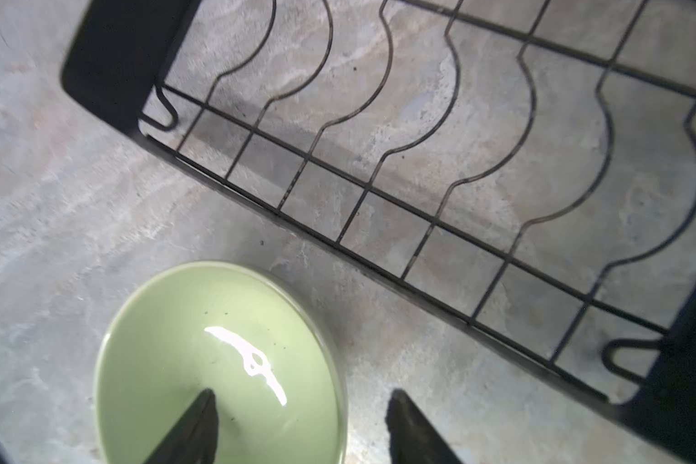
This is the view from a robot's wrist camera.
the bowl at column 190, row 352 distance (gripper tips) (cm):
9.6
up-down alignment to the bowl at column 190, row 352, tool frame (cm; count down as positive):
4.1
